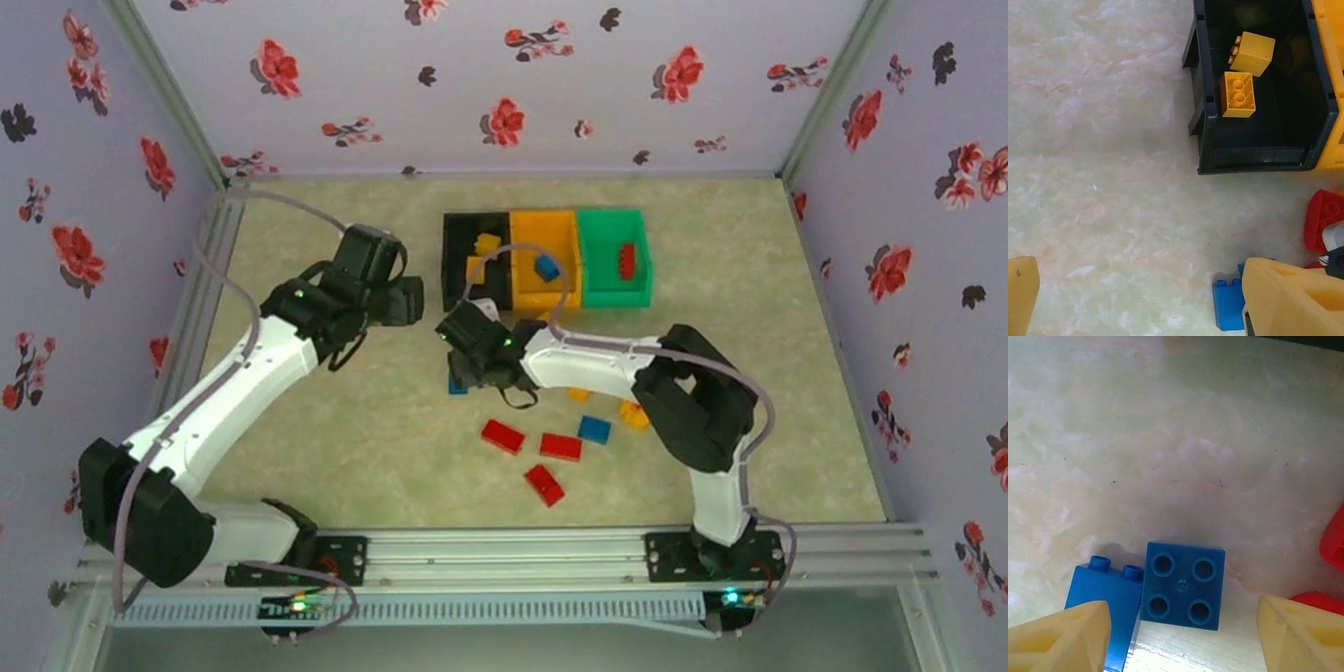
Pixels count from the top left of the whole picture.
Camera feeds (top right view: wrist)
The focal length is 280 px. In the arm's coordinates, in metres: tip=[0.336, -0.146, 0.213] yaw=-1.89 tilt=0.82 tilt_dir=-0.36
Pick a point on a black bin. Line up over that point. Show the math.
Black bin: at (1249, 159)
Spot straight below the gripper: (1132, 254)
Offset right in the image ≈ 0.115 m
Offset up in the image ≈ 0.093 m
Image right, in the arm's axes = (cos(yaw), sin(yaw)) = (cos(-1.89), sin(-1.89)) = (-0.314, -0.949)
Image up, in the arm's axes = (-sin(yaw), cos(yaw)) = (0.949, -0.314)
Move = offset right × image right + offset up × image up = 0.115 × (-0.314, -0.949) + 0.093 × (0.949, -0.314) = (0.052, -0.138) m
Goal = tip + move = (0.336, -0.146) + (0.052, -0.138) = (0.388, -0.284) m
Distance to move = √(0.052² + (-0.138)²) = 0.147 m
Lined up before moving (within 0.02 m)? 0.147 ≥ 0.02, so no
